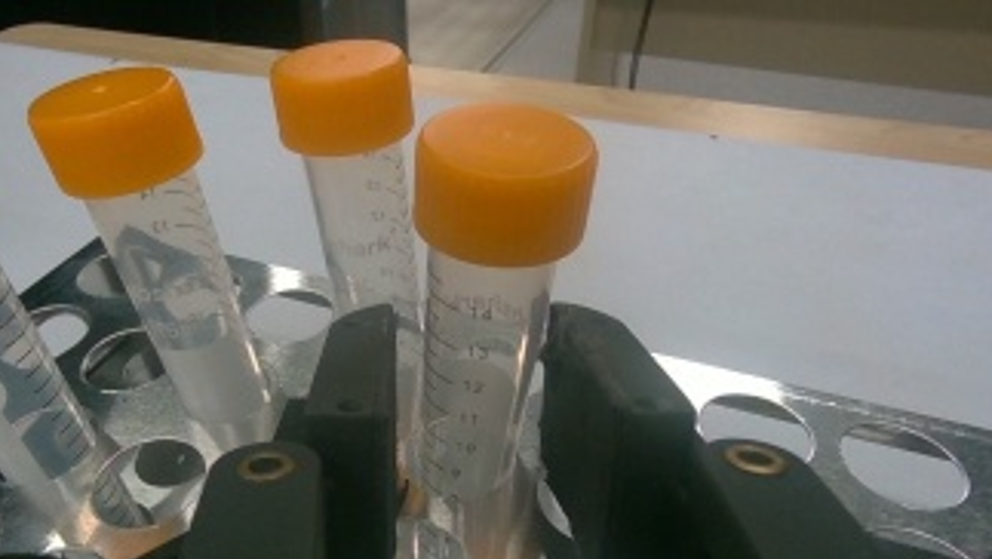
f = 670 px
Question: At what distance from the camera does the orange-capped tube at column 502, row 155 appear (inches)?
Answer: It's roughly 2.5 in from the lens.

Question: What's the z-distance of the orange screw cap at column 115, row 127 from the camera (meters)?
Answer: Estimated at 0.085 m.

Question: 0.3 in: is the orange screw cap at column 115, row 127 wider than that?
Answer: Yes.

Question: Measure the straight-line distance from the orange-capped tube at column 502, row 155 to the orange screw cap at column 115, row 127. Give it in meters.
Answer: 0.053 m

